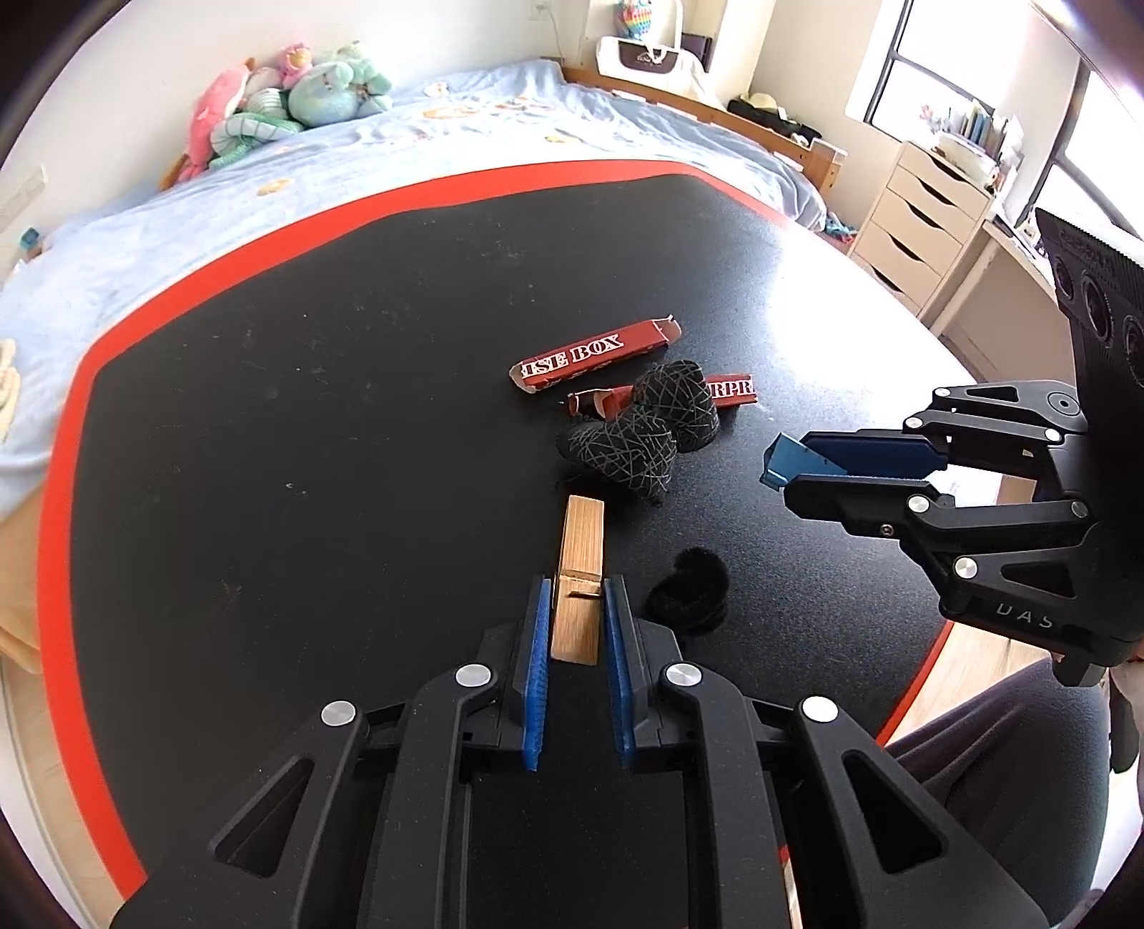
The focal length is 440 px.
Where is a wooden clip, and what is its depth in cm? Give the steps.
Location: (578, 604)
Edge pixels: (556, 578), (601, 581)
Size in the image = sqrt((601 - 556)**2 + (581 - 578)**2) = 45 px
Real size ~ 1.3 cm
Distance = focal length * real size / size in the image = 440 * 1.3 / 45 = 12.7 cm
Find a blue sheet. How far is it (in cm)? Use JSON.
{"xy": [518, 111], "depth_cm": 78.1}
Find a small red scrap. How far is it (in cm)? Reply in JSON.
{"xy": [538, 372], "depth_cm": 18.9}
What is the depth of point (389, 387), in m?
0.19
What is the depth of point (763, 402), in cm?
21.9
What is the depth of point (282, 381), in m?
0.19
